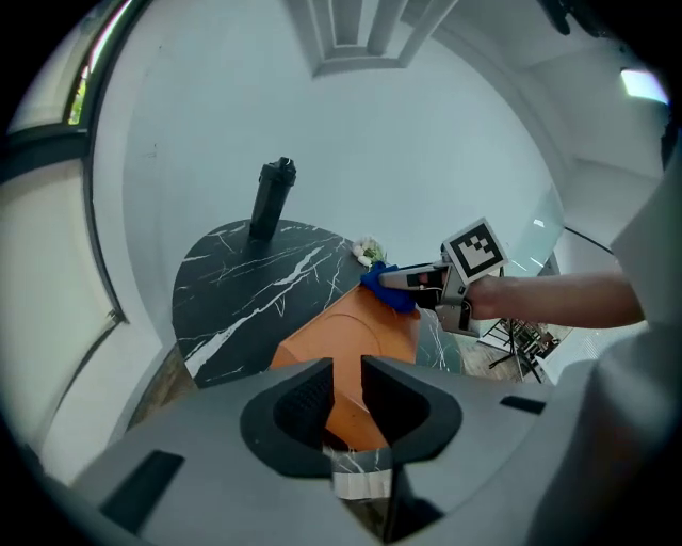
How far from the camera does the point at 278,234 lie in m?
0.483

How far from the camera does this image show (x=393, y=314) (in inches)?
10.95

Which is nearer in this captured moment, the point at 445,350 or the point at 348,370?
the point at 348,370

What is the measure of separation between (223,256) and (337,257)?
0.343m

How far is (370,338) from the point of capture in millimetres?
206

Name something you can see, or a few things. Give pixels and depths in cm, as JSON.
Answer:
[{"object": "box", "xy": [351, 342], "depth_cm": 18.5}]

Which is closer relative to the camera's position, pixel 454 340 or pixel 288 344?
pixel 288 344

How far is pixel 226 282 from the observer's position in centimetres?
24.2

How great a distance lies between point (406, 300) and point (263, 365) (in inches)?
9.44

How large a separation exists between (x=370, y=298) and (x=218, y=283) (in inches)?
10.33

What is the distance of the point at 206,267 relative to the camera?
241 millimetres

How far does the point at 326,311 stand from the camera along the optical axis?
201mm

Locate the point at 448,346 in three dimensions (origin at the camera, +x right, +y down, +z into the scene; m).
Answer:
(0.310, 0.207, 0.408)

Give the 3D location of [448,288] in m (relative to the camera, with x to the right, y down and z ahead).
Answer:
(0.139, 0.016, 0.192)

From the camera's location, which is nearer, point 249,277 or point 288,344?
point 288,344

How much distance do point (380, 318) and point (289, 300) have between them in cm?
16.4

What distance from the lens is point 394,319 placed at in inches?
10.58

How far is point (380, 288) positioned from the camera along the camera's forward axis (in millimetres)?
284
